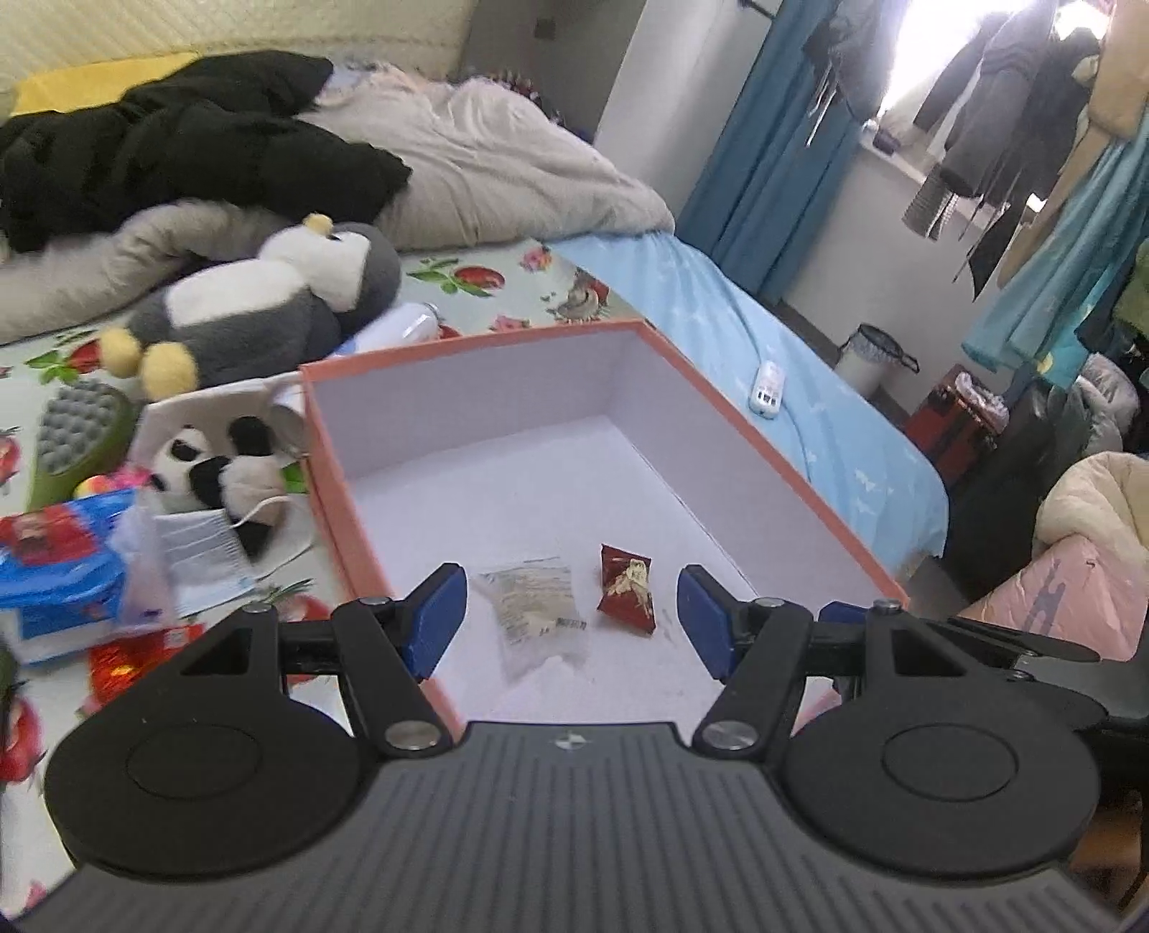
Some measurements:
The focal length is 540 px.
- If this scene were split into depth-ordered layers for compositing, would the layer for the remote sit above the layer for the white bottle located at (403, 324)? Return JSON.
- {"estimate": "no"}
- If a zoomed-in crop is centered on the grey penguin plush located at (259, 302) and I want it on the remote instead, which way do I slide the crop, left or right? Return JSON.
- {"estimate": "right"}
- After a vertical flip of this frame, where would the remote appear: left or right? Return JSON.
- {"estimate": "right"}
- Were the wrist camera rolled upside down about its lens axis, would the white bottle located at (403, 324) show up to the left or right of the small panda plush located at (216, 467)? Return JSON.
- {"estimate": "left"}
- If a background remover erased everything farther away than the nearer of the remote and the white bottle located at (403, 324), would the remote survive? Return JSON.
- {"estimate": "no"}
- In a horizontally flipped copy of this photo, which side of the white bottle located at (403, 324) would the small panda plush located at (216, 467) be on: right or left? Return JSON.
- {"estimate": "right"}
